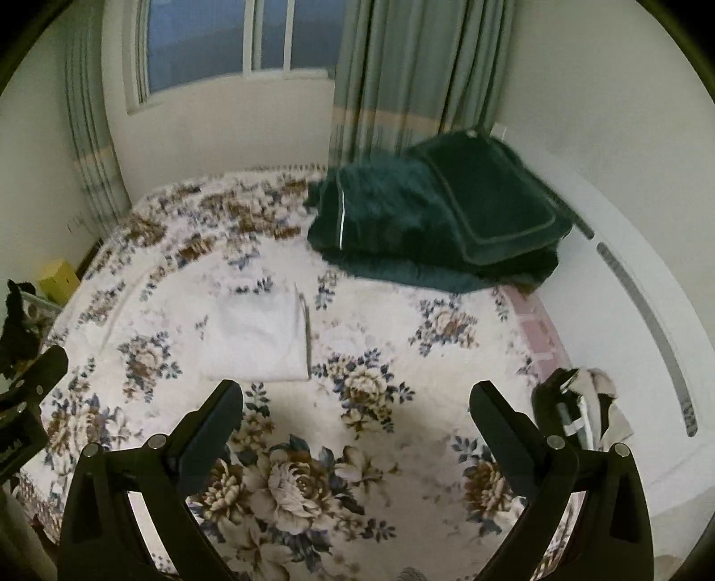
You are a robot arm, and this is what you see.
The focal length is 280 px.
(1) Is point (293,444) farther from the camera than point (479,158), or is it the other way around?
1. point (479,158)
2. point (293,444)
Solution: 1
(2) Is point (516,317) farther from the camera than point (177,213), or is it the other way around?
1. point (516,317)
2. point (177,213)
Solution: 2
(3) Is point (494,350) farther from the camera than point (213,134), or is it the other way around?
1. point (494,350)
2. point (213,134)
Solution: 2
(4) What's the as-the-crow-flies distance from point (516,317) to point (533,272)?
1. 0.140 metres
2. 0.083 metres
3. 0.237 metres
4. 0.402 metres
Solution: 1
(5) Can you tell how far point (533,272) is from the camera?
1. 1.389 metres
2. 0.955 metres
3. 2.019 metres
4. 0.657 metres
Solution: 4
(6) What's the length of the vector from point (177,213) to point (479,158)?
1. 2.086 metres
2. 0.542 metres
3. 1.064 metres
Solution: 3
